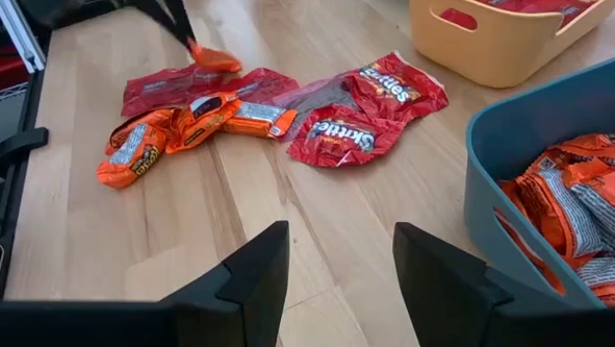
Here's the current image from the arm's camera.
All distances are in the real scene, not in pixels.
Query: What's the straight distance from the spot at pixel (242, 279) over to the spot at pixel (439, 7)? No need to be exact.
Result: 29 centimetres.
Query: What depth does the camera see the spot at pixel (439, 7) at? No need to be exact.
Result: 28 centimetres.
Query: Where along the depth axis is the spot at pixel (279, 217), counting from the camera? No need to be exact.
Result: 26 centimetres.
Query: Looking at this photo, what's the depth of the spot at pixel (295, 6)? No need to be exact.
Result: 46 centimetres.
